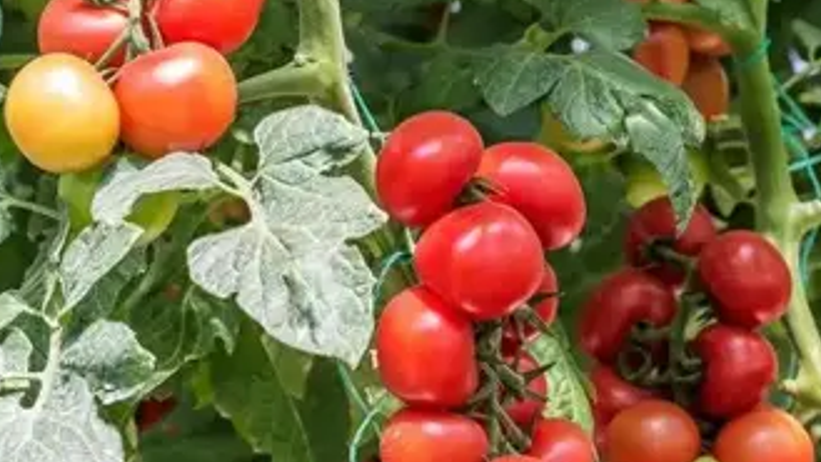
[request] Farther one, pixel x=660, y=333 or pixel x=300, y=141?
[reply] pixel x=660, y=333
[request] Can you tell how far pixel x=215, y=255 is from the camera?
[reply] approximately 768 mm
[request] What's the depth of the red tomato at x=482, y=260 in this frame?
[reply] approximately 836 mm
[request] Between the red tomato at x=482, y=260 and pixel x=300, y=141, how far is it?
[reply] approximately 69 mm
[request] Estimate how far from the lens pixel x=313, y=126 is.
[reply] approximately 812 mm
